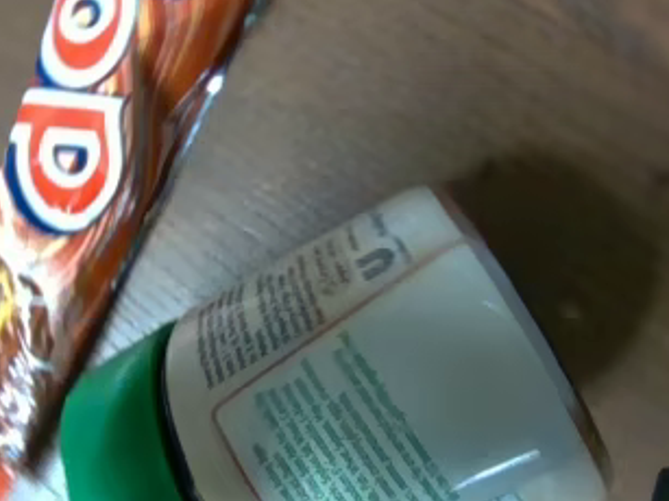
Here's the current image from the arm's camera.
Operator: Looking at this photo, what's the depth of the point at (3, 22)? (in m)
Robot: 0.190 m
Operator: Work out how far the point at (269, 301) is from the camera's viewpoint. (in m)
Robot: 0.118 m
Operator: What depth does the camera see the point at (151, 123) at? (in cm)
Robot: 16.5 cm
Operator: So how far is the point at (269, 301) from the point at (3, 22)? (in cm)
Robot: 12.9 cm
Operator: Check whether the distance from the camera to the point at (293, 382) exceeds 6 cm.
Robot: Yes
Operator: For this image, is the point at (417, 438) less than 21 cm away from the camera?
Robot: Yes
